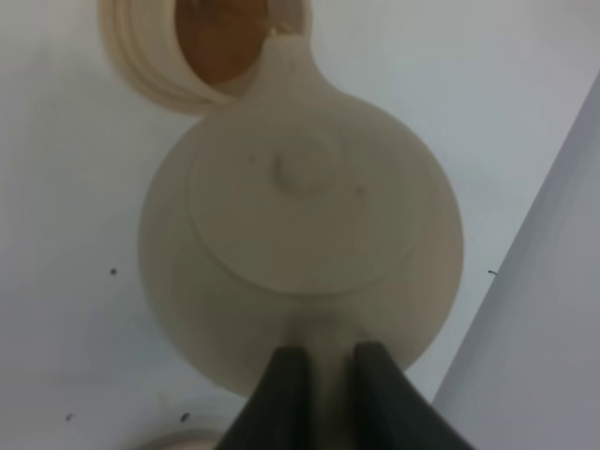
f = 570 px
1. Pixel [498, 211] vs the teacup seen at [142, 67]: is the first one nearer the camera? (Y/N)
N
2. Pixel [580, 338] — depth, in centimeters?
39.2 centimeters
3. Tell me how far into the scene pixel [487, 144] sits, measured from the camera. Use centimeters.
36.7 centimeters
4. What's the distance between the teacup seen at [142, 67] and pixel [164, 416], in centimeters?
17.4 centimeters
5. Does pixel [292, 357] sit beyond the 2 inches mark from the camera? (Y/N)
Y
